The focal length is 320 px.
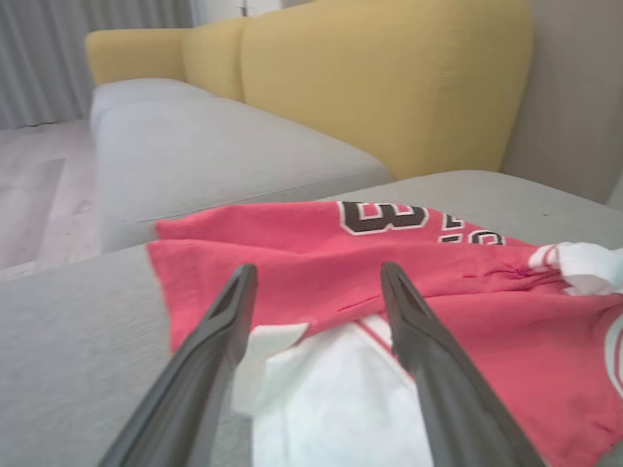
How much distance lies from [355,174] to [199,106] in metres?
0.777

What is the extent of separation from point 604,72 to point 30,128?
3.633 metres

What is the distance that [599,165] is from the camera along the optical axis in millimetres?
687

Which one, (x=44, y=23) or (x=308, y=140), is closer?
(x=308, y=140)

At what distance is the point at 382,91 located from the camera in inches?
28.69

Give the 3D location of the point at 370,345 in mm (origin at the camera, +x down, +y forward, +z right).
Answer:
(66, 184, 35)

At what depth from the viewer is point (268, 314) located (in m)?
0.192

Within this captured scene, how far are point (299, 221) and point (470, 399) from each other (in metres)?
0.206

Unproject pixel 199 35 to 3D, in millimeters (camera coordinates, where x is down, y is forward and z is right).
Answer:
(-1172, 1921, -663)

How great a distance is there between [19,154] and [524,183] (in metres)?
2.632

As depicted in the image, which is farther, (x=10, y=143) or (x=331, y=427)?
(x=10, y=143)

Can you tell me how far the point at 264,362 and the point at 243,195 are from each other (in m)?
0.400

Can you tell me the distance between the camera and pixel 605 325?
21.4 cm

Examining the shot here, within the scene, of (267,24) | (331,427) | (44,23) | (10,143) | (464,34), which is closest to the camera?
(331,427)

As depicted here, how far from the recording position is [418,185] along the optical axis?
18.76 inches

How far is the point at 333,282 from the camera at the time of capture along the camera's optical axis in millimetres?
205

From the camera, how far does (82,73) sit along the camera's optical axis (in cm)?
282.2

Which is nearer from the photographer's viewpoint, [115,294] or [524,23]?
[115,294]

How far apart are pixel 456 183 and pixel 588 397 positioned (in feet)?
1.216

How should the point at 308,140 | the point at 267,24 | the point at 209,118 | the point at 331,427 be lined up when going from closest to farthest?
1. the point at 331,427
2. the point at 308,140
3. the point at 209,118
4. the point at 267,24

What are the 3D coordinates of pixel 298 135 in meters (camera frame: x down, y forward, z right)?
(-0.244, 0.806, -0.031)

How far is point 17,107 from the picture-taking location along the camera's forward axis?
2.667 meters

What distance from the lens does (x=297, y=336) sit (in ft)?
0.600
